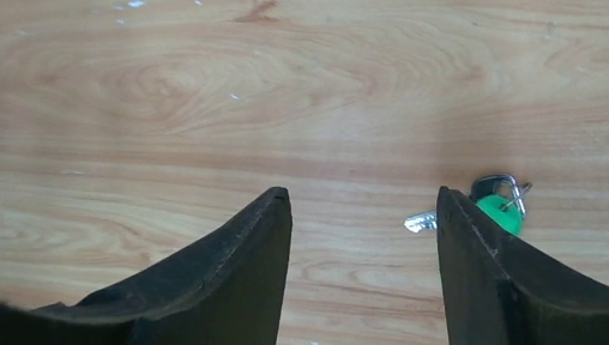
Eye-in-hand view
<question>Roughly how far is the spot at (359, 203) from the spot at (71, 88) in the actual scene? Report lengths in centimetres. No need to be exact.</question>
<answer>About 18 centimetres apart.</answer>
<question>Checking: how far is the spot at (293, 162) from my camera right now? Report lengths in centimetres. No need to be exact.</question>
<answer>26 centimetres from the camera.</answer>
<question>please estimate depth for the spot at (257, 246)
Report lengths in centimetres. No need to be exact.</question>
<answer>Depth: 11 centimetres.</answer>
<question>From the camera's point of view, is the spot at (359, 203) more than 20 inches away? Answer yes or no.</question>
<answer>No</answer>
